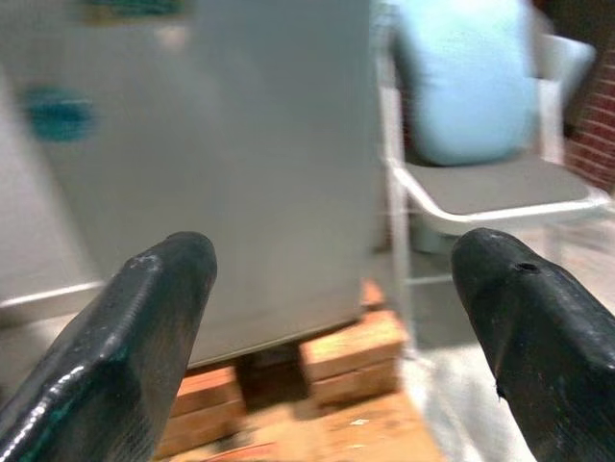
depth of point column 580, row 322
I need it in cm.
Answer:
6.2 cm
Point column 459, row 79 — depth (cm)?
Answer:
90.2 cm
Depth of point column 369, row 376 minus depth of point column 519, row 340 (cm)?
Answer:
78.9 cm
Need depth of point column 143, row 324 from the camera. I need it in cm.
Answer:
6.3 cm
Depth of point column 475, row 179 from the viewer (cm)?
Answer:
91.2 cm
